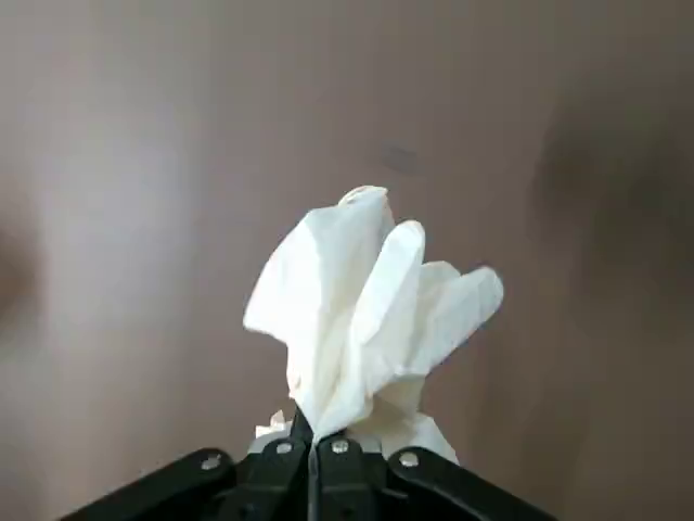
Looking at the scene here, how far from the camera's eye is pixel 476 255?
1.243 feet

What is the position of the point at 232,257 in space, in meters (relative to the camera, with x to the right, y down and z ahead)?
(-0.113, -0.004, 0.410)

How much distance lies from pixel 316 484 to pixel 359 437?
0.061 feet

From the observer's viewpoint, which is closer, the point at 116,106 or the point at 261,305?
the point at 261,305

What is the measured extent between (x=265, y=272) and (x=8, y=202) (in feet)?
1.425

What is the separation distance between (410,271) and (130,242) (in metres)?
0.379

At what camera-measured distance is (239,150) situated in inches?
14.99

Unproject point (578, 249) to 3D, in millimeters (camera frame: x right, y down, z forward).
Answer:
(201, -12, 365)

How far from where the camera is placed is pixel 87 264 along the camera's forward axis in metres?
0.433

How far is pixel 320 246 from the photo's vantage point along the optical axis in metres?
0.128

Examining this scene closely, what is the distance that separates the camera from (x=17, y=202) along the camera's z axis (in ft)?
1.392

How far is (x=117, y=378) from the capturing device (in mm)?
468

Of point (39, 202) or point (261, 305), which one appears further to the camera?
point (39, 202)

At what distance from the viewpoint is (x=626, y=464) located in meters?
0.416

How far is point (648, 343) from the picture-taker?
1.246 feet

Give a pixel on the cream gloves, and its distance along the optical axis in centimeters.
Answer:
(362, 306), 12.5 centimeters

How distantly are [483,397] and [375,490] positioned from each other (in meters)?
0.359

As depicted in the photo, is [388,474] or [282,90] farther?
[282,90]
